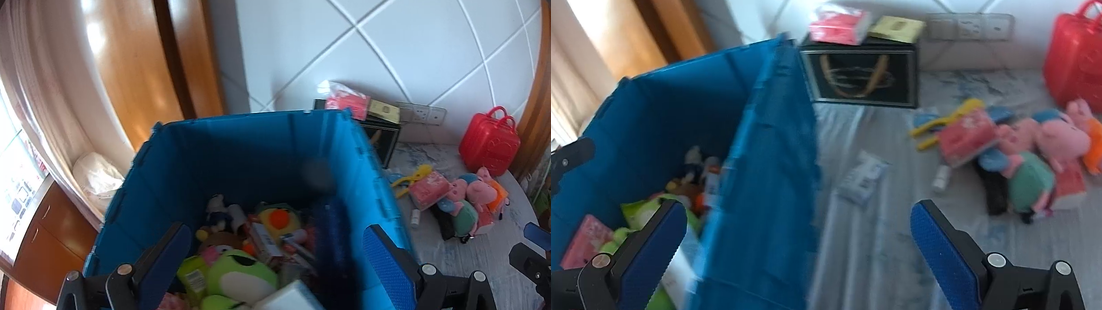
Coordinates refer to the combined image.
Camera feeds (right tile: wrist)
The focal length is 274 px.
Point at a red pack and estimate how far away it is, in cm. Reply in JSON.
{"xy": [840, 27], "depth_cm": 56.1}
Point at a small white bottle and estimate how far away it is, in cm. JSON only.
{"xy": [941, 177], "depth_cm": 47.7}
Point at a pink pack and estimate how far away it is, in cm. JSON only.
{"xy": [965, 139], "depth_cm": 44.6}
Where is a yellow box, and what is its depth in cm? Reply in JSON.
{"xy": [898, 29], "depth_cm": 56.9}
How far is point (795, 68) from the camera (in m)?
0.410
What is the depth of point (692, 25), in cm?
68.6
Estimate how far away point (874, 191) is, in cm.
52.1
